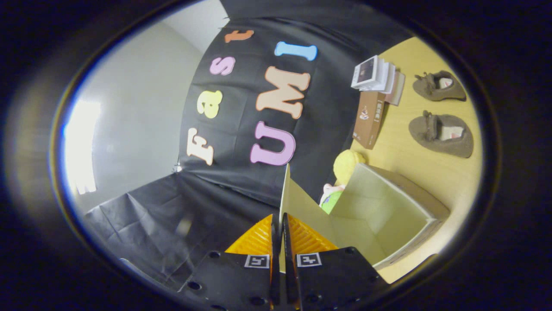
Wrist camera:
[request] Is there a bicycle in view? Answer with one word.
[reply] No
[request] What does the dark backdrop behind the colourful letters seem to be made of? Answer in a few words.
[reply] Black fabric
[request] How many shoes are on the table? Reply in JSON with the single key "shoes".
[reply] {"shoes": 2}
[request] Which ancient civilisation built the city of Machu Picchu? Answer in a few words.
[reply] The Inca
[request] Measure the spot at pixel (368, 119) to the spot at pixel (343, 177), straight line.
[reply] 32.2 centimeters
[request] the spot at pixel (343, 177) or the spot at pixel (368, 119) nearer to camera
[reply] the spot at pixel (368, 119)
